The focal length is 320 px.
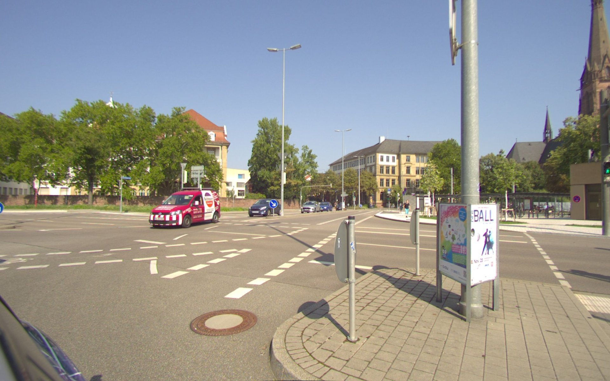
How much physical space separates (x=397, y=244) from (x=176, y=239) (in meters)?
7.52

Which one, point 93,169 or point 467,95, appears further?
point 93,169

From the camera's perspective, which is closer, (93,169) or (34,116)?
(93,169)

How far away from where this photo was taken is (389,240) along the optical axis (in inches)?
427

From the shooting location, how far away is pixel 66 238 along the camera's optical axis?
11481mm

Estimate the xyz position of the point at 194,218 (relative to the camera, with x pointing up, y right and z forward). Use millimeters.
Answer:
(-1352, -5078, 15225)

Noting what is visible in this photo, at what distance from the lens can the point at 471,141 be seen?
3.58 meters

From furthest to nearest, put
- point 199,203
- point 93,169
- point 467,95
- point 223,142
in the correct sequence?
point 223,142
point 93,169
point 199,203
point 467,95

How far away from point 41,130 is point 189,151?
77.7 ft

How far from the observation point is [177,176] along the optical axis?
207 feet

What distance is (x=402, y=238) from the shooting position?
11094 millimetres

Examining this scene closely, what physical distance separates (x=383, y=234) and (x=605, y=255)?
6.22 metres

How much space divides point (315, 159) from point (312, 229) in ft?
213

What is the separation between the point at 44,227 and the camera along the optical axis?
15986mm

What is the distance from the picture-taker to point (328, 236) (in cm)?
1195

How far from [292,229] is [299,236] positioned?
2.94 metres

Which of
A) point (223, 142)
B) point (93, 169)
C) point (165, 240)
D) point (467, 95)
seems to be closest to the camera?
point (467, 95)

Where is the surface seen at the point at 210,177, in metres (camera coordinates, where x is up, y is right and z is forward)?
(2.24, -17.69, 62.45)

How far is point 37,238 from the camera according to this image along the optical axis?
456 inches

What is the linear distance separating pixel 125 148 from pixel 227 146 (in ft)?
82.0

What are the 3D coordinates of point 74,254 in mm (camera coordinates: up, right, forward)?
(-1679, -5964, 8376)

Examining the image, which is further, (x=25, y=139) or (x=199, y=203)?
(x=25, y=139)

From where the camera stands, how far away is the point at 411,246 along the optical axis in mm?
9399
